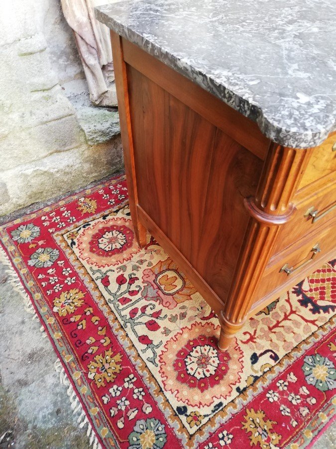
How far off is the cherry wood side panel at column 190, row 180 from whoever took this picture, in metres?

1.19 m.

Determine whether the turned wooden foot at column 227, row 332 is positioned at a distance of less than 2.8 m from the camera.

Yes.

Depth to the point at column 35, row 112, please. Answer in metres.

1.75 m.

